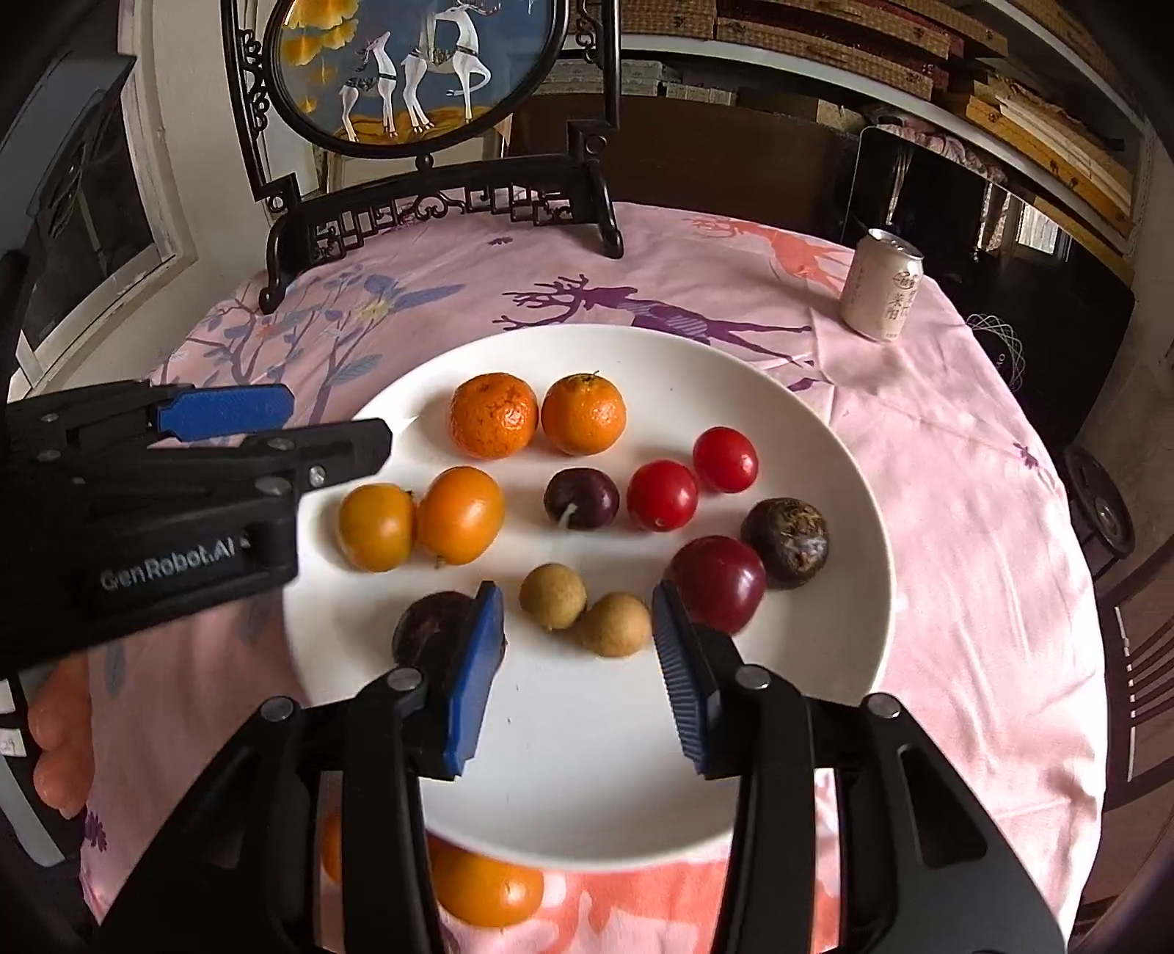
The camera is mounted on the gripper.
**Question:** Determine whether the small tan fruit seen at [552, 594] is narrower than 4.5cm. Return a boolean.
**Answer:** true

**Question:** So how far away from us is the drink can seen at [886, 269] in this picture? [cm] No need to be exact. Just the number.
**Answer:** 28

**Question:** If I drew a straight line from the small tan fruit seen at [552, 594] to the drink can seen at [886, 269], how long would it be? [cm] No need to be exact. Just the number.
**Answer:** 35

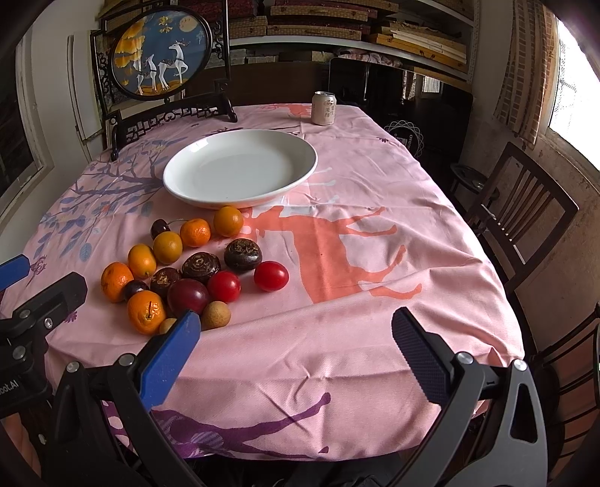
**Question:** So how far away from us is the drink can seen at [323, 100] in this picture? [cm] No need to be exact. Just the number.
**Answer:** 51

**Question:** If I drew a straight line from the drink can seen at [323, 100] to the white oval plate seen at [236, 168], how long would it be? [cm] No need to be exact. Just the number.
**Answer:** 33

